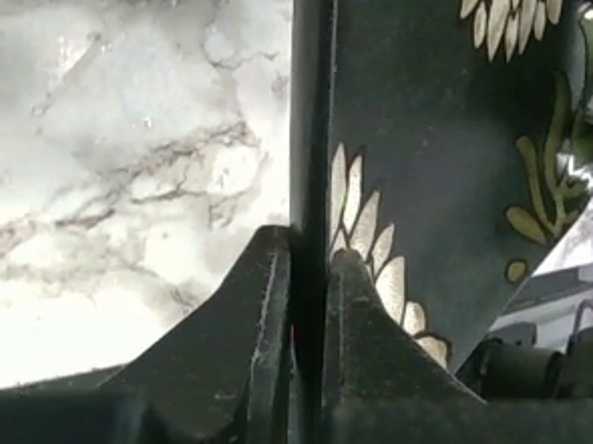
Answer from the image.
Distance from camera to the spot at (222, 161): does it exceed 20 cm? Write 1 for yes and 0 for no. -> 1
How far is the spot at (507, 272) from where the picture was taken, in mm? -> 249 mm.
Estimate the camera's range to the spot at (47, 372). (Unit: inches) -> 13.7 in.
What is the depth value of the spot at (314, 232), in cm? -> 12.1 cm.
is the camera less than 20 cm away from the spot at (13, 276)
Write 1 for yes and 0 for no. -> 0
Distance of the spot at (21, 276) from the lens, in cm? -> 33.6 cm.
